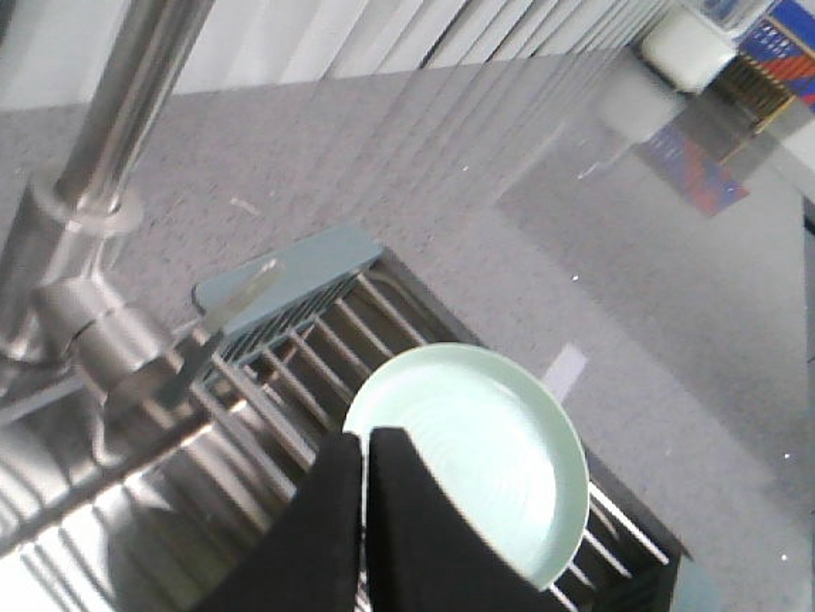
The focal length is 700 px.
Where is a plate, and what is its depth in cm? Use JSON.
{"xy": [493, 436], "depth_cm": 52.0}
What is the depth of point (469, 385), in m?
0.526
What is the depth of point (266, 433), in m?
0.426
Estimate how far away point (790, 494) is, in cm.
66.9
